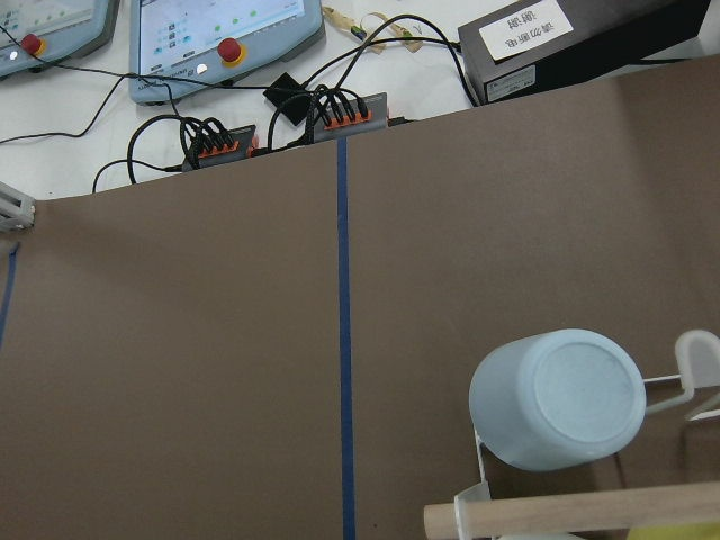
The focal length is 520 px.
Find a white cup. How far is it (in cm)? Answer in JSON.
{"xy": [558, 396], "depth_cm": 23.0}
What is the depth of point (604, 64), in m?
0.537
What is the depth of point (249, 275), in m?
0.490
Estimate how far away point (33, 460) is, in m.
0.499
